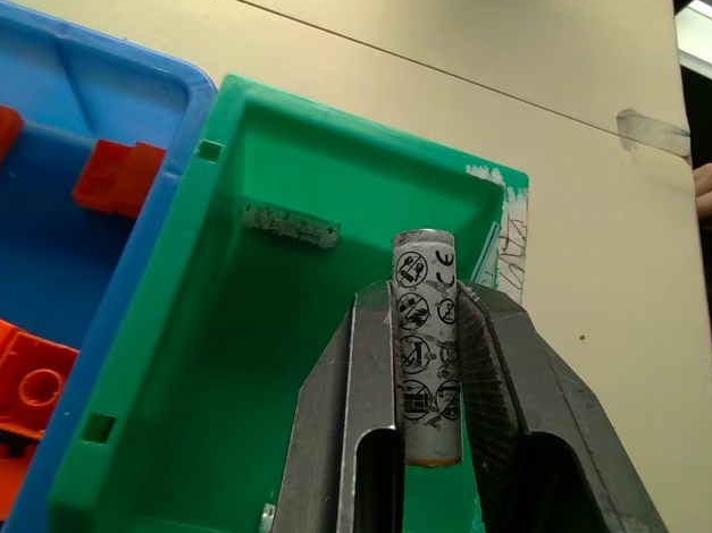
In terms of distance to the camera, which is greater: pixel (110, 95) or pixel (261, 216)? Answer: pixel (261, 216)
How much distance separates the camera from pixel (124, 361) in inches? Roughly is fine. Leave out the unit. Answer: 5
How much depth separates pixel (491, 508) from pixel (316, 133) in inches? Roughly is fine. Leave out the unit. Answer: 4
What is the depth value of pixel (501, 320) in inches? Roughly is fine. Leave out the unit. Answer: 3
